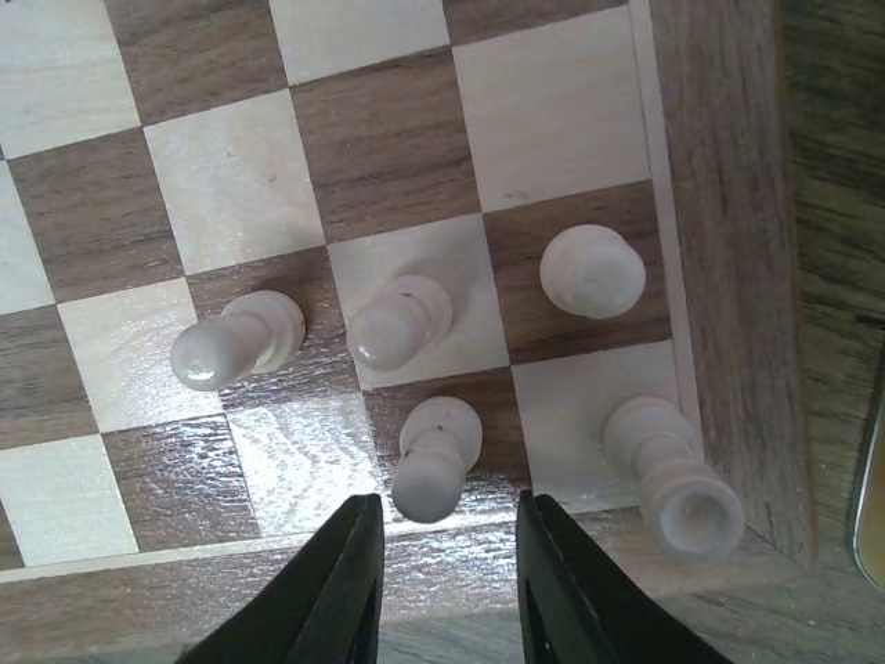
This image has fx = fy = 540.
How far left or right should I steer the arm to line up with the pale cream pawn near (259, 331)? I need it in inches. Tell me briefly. About 1.3 inches to the left.
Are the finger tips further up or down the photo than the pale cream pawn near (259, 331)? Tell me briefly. In the photo, the finger tips appear further down.
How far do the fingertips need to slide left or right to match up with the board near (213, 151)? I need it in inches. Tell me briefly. Roughly 1.8 inches to the left for the board.
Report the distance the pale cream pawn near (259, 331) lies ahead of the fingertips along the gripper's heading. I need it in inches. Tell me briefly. Still 0.5 inches.
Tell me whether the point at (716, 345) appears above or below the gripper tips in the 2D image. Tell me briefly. In the 2D image, the point at (716, 345) is above the gripper tips.
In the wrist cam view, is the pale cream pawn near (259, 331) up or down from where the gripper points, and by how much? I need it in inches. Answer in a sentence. Moving 1.3 inches up aligns it.
